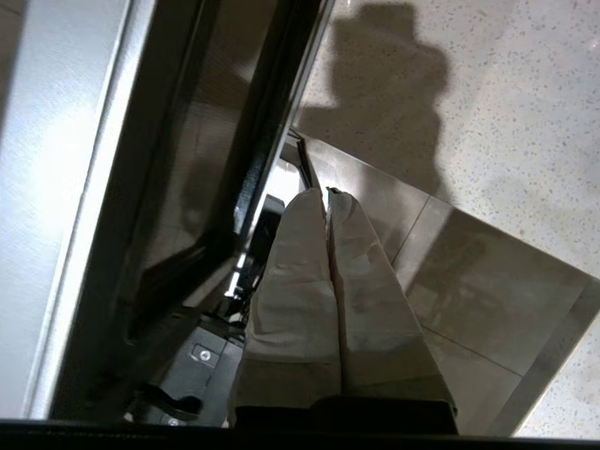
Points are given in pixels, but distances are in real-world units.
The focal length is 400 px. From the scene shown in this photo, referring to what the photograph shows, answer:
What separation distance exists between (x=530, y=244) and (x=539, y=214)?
0.027 metres

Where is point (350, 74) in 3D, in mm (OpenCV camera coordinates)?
(44, -133, 357)

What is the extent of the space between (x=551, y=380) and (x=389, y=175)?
0.250 meters

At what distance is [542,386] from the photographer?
1.290ft

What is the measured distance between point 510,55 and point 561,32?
42 millimetres

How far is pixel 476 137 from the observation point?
0.355 meters

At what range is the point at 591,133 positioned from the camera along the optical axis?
346 mm

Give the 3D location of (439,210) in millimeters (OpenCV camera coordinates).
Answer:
(126, -13, 373)

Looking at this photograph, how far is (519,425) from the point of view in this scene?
1.305 ft

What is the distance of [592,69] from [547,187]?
10.1 centimetres

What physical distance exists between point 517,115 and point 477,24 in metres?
0.083

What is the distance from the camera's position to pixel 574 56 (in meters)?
0.338

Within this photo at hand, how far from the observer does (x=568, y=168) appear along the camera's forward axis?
0.352m

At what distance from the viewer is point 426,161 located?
36.2 cm

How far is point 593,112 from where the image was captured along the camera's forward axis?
34.3 centimetres

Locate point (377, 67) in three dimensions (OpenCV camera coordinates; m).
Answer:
(0.067, -0.138, 0.354)

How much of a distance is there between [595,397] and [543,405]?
4.6 cm

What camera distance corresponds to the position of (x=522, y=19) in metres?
0.337
